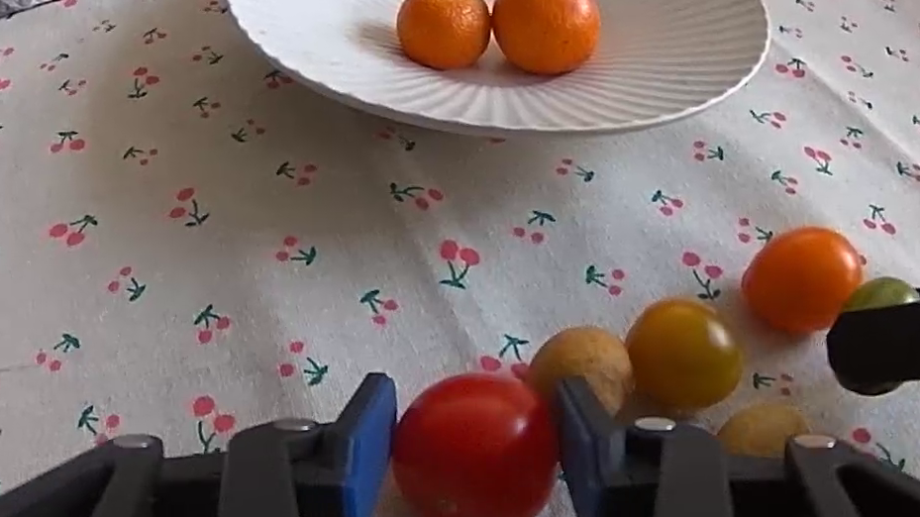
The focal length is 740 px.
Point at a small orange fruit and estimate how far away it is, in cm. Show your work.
Pixel: (544, 15)
Endpoints: (492, 22), (600, 22)
Size in the image = 600 - 492 = 108 px
Actual size: about 4.1 cm
Depth = focal length * actual size / size in the image = 740 * 4.1 / 108 = 28.1 cm
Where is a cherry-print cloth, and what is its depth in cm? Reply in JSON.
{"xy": [53, 229], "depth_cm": 21.7}
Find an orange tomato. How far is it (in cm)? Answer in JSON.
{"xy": [802, 278], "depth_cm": 19.9}
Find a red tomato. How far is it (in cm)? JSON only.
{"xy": [477, 440], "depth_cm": 13.0}
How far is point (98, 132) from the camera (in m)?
0.25
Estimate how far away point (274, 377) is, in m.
0.19
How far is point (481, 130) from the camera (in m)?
0.20
